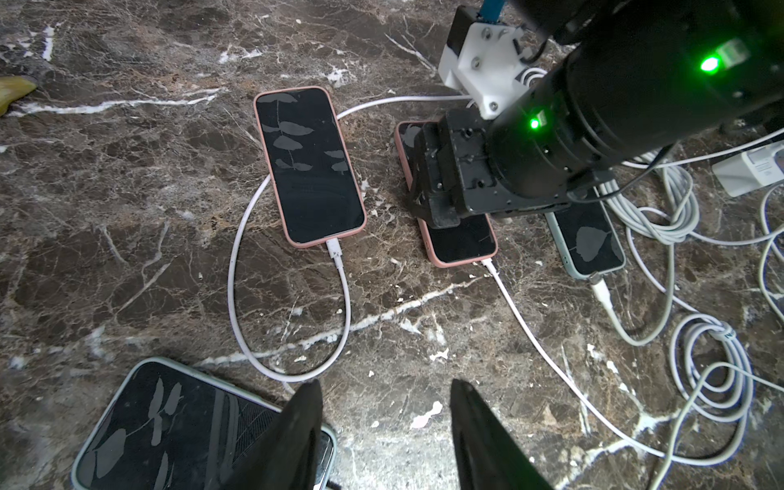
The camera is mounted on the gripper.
Please estimate the fingertips' distance from the pink-cased phone seen at 352,232. Use a full sentence.
The distance from the fingertips to the pink-cased phone seen at 352,232 is 16.7 cm.

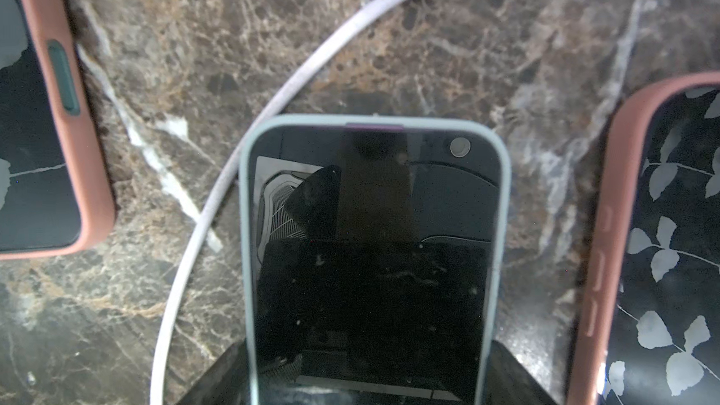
Please estimate the fingertips' distance from the pink-cased phone seen at 625,174. Use a full sentence.
The distance from the fingertips to the pink-cased phone seen at 625,174 is 9.1 cm.

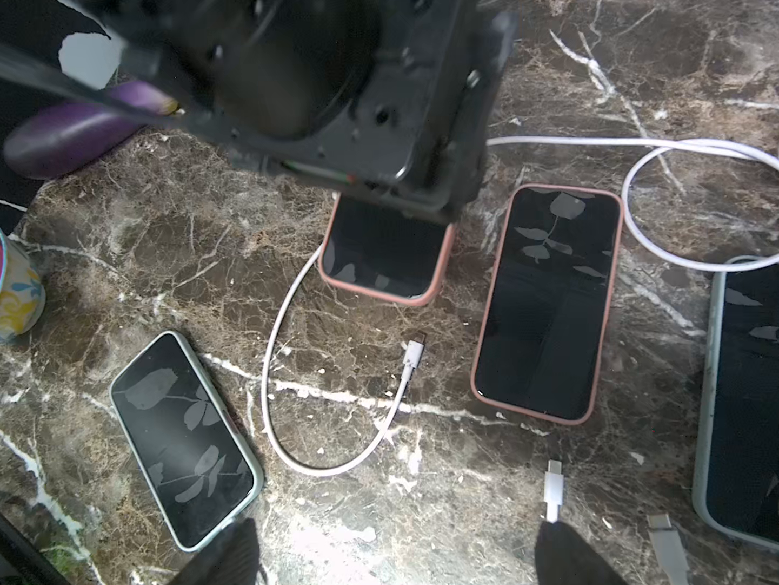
Please estimate the fingertips' distance from the pink-cased phone seen at 571,189. Use a full sentence.
The distance from the fingertips to the pink-cased phone seen at 571,189 is 24.8 cm.

